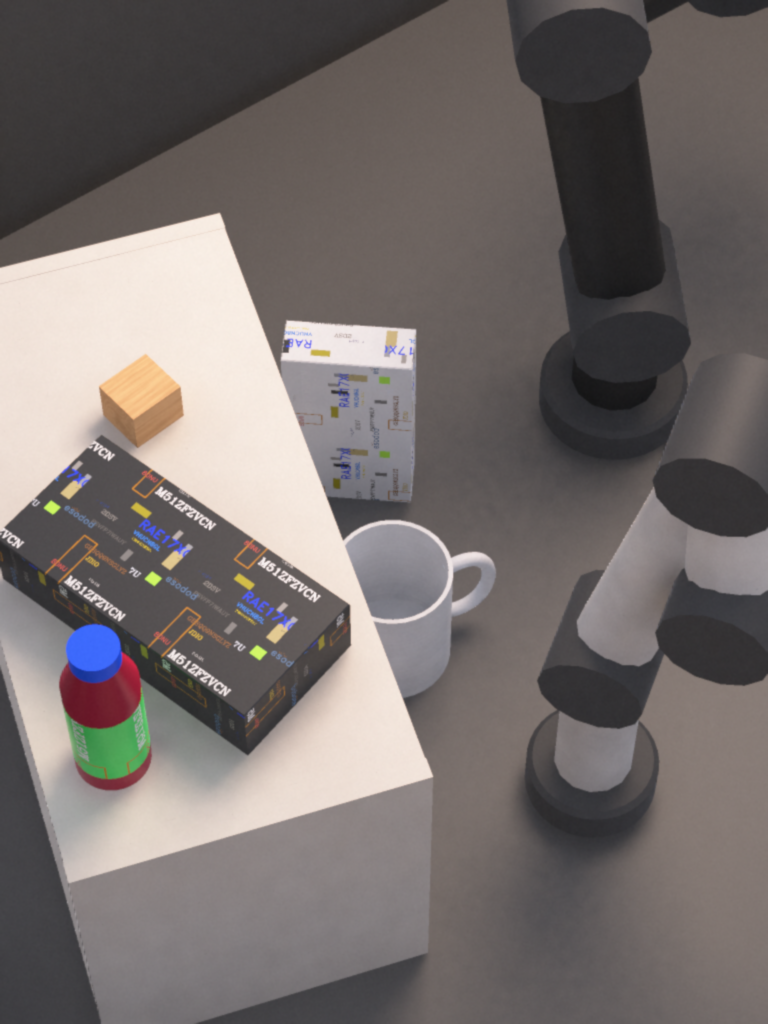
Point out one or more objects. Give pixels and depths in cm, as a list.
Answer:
- box (176, 592): 156.2 cm
- mug (409, 587): 189.0 cm

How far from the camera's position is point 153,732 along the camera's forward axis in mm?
1565

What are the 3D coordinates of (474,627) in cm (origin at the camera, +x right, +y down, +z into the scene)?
(6.6, 8.4, 189.8)

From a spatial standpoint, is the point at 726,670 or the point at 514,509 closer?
the point at 726,670

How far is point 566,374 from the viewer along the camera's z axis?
198.0cm

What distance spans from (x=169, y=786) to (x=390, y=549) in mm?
360

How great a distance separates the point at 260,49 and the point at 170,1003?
847mm

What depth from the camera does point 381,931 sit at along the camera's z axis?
67.14 inches

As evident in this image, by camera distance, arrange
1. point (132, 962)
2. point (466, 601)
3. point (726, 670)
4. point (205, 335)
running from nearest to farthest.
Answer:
1. point (726, 670)
2. point (132, 962)
3. point (205, 335)
4. point (466, 601)

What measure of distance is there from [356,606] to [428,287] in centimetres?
51.8

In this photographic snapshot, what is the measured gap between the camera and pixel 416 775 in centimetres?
154.8

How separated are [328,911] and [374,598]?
0.314 meters

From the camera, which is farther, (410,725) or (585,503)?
(585,503)

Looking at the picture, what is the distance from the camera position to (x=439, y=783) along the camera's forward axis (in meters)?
1.828

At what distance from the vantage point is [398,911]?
1688mm

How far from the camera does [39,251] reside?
2.092 metres

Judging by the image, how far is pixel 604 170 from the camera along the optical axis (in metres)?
1.732

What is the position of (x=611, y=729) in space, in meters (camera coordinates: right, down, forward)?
(0.149, 0.142, 1.713)
